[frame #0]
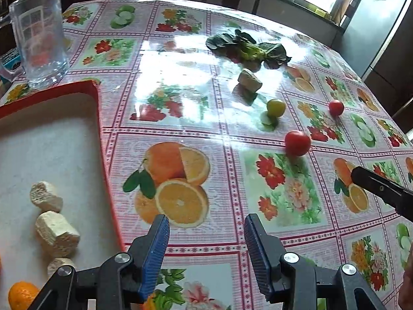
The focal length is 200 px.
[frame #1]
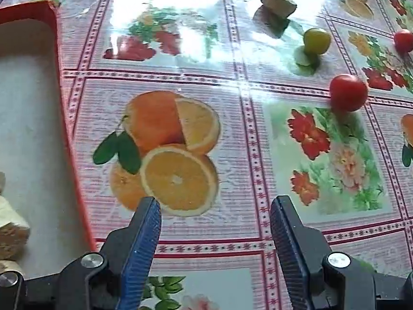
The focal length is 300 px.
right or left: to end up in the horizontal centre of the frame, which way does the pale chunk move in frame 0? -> Right.
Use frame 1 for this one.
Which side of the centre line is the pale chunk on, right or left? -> Left.
